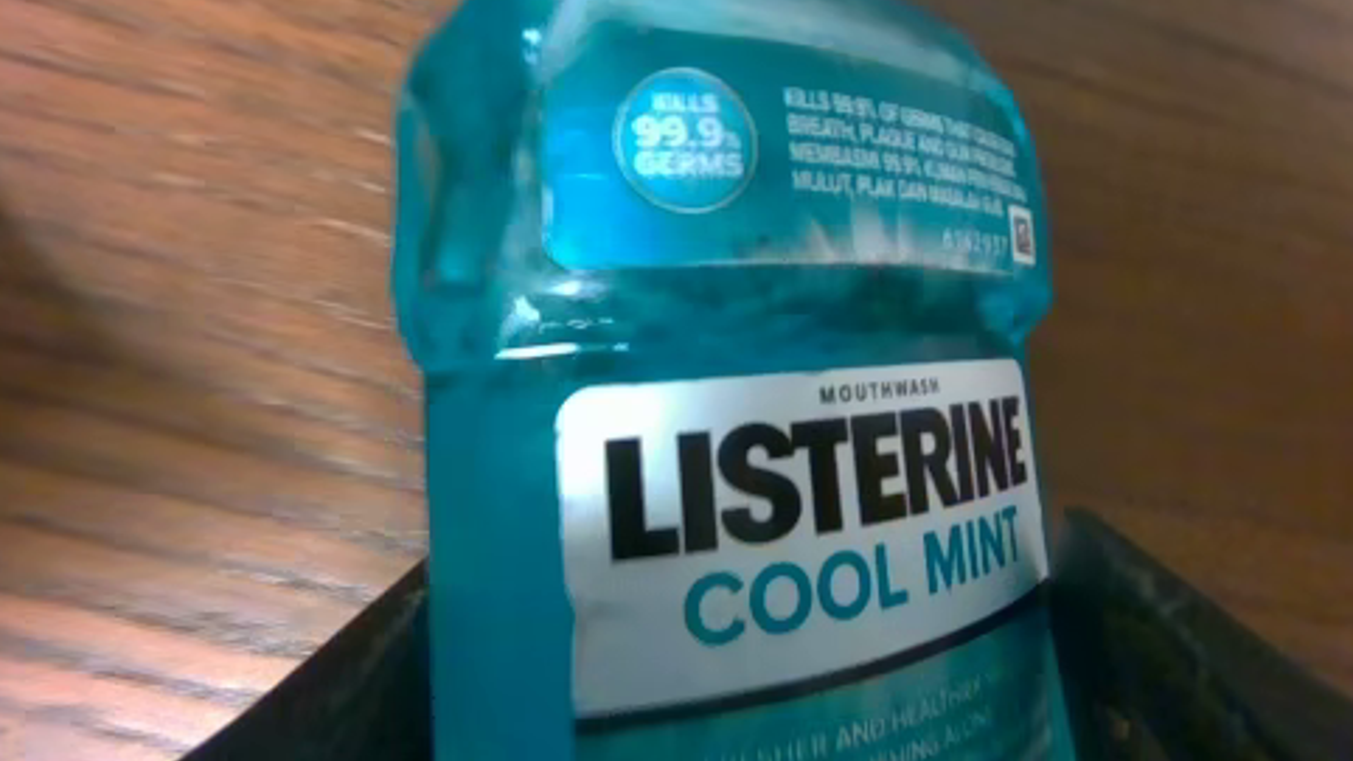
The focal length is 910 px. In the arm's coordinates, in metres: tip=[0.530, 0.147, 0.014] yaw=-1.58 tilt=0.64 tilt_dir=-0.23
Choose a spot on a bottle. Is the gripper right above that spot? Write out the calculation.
Bottle: pixel (722, 268)
Spot straight below the gripper: (733, 611)
Gap right in the image ≈ -0.006 m
Gap up in the image ≈ 0.029 m
Image right, in the arm's axes = (cos(yaw), sin(yaw)) = (cos(-1.58), sin(-1.58)) = (-0.009, -1.000)
Image up, in the arm's axes = (-sin(yaw), cos(yaw)) = (1.000, -0.009)
Move = gap right × image right + gap up × image up = -0.006 × (-0.009, -1.000) + 0.029 × (1.000, -0.009) = (0.029, 0.006) m
Target = tip + move = (0.530, 0.147) + (0.029, 0.006) = (0.559, 0.153) m
Length of the move = √(0.029² + 0.006²) = 0.030 m
Lined up (within 0.02 m)? 0.030 ≥ 0.02, so no
